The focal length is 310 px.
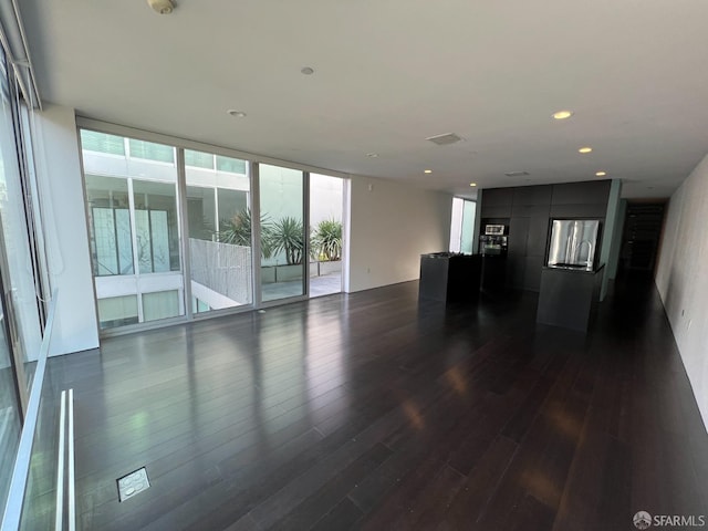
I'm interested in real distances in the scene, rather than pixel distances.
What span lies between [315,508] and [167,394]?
1.77 m

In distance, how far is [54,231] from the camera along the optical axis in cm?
318

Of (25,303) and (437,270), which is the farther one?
(437,270)

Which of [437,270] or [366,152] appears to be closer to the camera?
[366,152]

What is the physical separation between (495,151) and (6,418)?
5.13m

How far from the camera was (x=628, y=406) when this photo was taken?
8.68 ft

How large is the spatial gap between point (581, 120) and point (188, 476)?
4283 millimetres

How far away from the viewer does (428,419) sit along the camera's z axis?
2.41m

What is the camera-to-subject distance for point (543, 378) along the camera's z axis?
3104 mm

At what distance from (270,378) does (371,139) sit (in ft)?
9.91

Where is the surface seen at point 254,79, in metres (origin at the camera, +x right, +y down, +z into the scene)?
(-0.76, -1.42, 2.34)

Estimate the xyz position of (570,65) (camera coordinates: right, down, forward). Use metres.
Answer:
(1.42, -1.31, 2.01)

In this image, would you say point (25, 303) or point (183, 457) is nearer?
point (183, 457)

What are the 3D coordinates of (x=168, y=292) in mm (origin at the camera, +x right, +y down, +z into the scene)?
(-2693, 394, 4457)

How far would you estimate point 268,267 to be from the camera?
5.55 metres

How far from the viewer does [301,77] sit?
2.31 metres

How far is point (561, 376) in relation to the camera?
124 inches

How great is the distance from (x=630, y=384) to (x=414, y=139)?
11.4ft

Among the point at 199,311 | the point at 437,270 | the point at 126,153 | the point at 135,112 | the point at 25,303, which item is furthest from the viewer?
the point at 437,270

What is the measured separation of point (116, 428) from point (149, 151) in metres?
3.38

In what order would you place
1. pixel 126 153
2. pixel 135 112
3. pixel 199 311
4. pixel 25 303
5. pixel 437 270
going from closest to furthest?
pixel 25 303
pixel 135 112
pixel 126 153
pixel 199 311
pixel 437 270

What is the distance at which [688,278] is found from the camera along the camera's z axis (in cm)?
406

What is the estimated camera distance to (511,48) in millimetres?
1853
